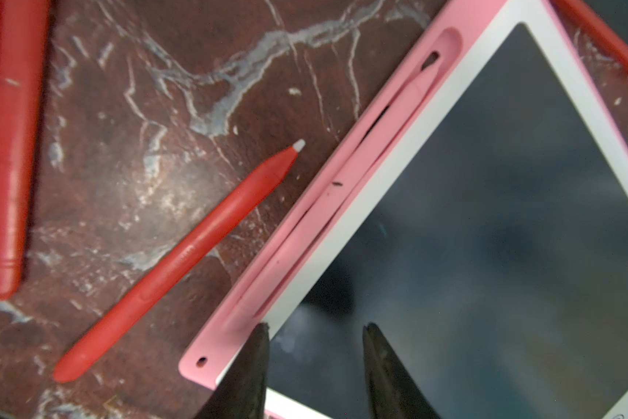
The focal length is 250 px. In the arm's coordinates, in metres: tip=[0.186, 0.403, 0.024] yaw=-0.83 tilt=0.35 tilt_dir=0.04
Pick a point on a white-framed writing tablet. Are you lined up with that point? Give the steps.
White-framed writing tablet: at (502, 223)
Spot straight below the gripper: (312, 323)
Gap right in the picture ≈ 0.085 m
Gap up in the picture ≈ 0.036 m
Picture right, in the arm's axes = (cos(yaw), sin(yaw)) = (cos(-0.83), sin(-0.83)) = (0.675, -0.738)
Picture up, in the arm's axes = (-sin(yaw), cos(yaw)) = (0.738, 0.675)
Move = gap right × picture right + gap up × picture up = 0.085 × (0.675, -0.738) + 0.036 × (0.738, 0.675) = (0.084, -0.038) m
Target = tip + move = (0.186, 0.403) + (0.084, -0.038) = (0.270, 0.365) m
Distance to move = √(0.084² + (-0.038)²) = 0.092 m
Lined up (within 0.02 m)? 0.092 ≥ 0.02, so no
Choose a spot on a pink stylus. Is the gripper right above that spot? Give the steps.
Pink stylus: at (340, 191)
Spot straight below the gripper: (312, 323)
Gap right in the picture ≈ 0.010 m
Gap up in the picture ≈ 0.052 m
Picture right, in the arm's axes = (cos(yaw), sin(yaw)) = (cos(-0.83), sin(-0.83)) = (0.675, -0.738)
Picture up, in the arm's axes = (-sin(yaw), cos(yaw)) = (0.738, 0.675)
Move = gap right × picture right + gap up × picture up = 0.010 × (0.675, -0.738) + 0.052 × (0.738, 0.675) = (0.045, 0.028) m
Target = tip + move = (0.186, 0.403) + (0.045, 0.028) = (0.231, 0.431) m
Distance to move = √(0.045² + 0.028²) = 0.053 m
Lined up (within 0.02 m)? 0.053 ≥ 0.02, so no
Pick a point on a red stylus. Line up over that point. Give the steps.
Red stylus: at (182, 257)
Spot straight below the gripper: (312, 323)
Gap right in the picture ≈ -0.047 m
Gap up in the picture ≈ 0.032 m
Picture right, in the arm's axes = (cos(yaw), sin(yaw)) = (cos(-0.83), sin(-0.83)) = (0.675, -0.738)
Picture up, in the arm's axes = (-sin(yaw), cos(yaw)) = (0.738, 0.675)
Move = gap right × picture right + gap up × picture up = -0.047 × (0.675, -0.738) + 0.032 × (0.738, 0.675) = (-0.008, 0.056) m
Target = tip + move = (0.186, 0.403) + (-0.008, 0.056) = (0.178, 0.459) m
Distance to move = √((-0.008)² + 0.056²) = 0.057 m
Lined up before moving (within 0.02 m)? 0.057 ≥ 0.02, so no
